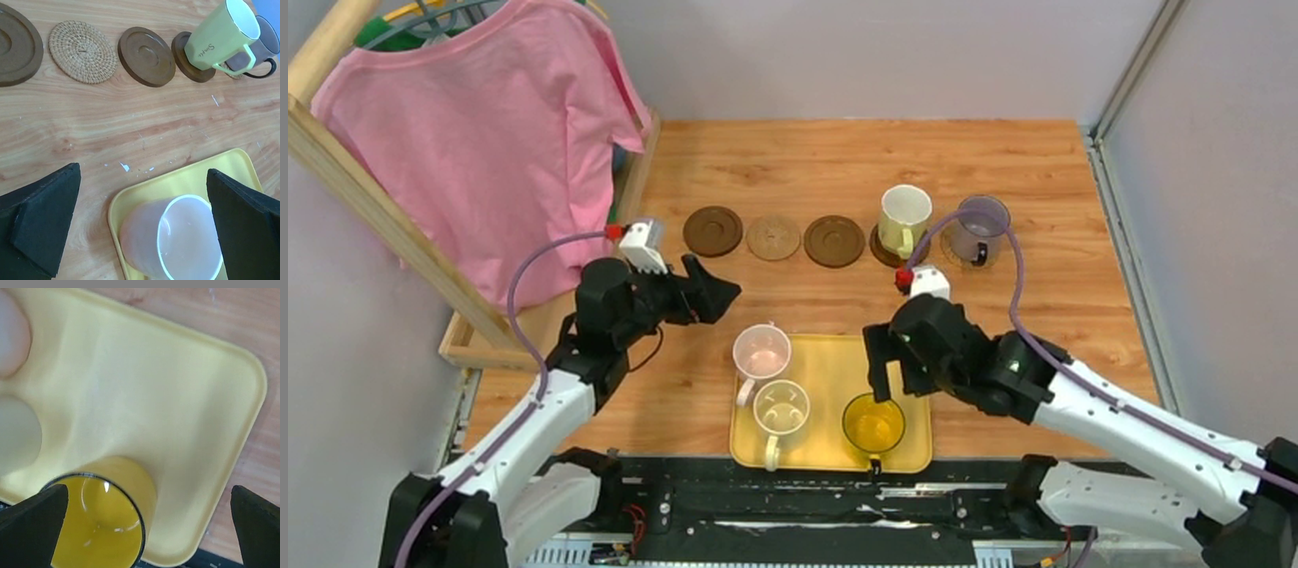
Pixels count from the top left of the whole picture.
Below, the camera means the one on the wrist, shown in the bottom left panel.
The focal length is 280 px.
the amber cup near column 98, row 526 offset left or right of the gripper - 6 cm left
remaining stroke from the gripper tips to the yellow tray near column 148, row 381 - 14 cm
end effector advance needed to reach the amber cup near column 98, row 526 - 4 cm
